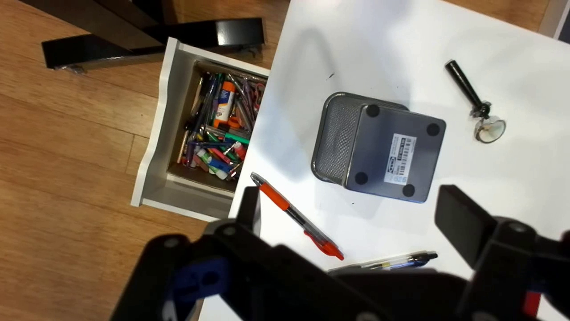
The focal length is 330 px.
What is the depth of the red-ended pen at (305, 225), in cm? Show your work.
Actual size: about 14.3 cm
Edges: (252, 172), (341, 260)
Apparent size = sqrt((341 - 252)^2 + (260 - 172)^2) = 125 px
Depth = focal length * actual size / apparent size = 330 * 14.3 / 125 = 37.8 cm
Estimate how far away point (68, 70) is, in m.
1.067
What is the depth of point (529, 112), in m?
0.357
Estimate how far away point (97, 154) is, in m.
1.123
